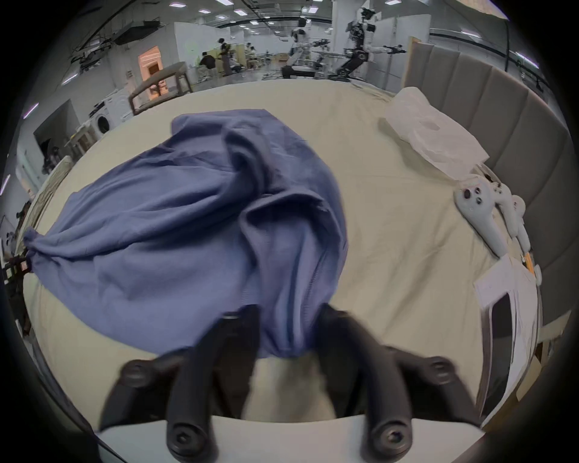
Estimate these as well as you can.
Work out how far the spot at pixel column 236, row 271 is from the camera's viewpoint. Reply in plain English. Maybe 11.5 centimetres.
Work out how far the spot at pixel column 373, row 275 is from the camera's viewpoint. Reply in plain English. Maybe 12.1 centimetres.
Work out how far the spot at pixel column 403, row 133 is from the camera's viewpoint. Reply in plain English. Maybe 22.9 centimetres.
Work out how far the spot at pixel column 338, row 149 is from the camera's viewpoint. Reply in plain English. Maybe 21.2 centimetres.
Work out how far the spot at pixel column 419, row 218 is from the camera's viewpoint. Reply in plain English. Maybe 15.1 centimetres.
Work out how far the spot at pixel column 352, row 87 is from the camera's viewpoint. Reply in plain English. Maybe 50.8 centimetres.
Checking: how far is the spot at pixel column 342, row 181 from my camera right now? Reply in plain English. It's roughly 17.6 centimetres from the lens.
